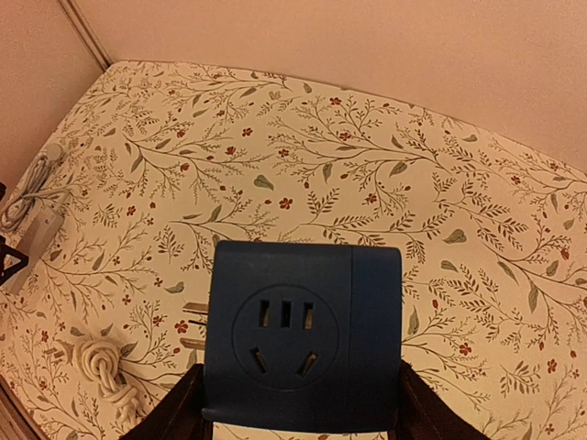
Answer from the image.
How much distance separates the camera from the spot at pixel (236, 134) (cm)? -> Close to 46.2 cm.
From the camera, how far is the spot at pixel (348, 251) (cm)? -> I'd say 9.2 cm.
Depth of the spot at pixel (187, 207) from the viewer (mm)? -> Maybe 414 mm.
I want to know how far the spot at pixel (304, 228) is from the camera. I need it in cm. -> Its depth is about 37.8 cm.
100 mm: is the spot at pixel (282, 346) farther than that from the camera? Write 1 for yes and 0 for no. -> 0
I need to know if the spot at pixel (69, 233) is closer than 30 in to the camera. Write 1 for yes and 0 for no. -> 1
